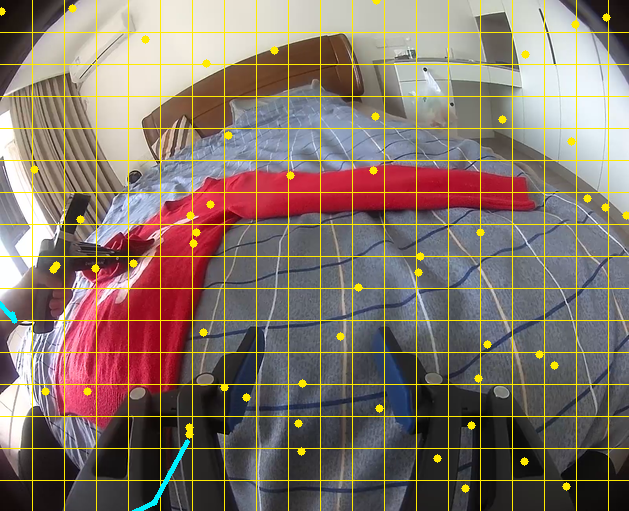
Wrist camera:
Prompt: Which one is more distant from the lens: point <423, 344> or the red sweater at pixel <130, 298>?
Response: the red sweater at pixel <130, 298>

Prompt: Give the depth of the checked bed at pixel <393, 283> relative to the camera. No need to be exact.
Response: 152 mm

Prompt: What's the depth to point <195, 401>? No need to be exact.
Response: 61 mm

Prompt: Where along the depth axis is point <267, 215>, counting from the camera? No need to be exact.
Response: 267 mm

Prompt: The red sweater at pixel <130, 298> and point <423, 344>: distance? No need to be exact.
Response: 288 mm

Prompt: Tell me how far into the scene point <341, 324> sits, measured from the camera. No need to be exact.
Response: 143 mm

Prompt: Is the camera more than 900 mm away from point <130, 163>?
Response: yes

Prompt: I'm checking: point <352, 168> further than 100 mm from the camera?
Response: yes

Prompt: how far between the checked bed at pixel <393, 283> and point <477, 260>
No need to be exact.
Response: 60 mm

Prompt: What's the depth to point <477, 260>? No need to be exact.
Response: 132 mm

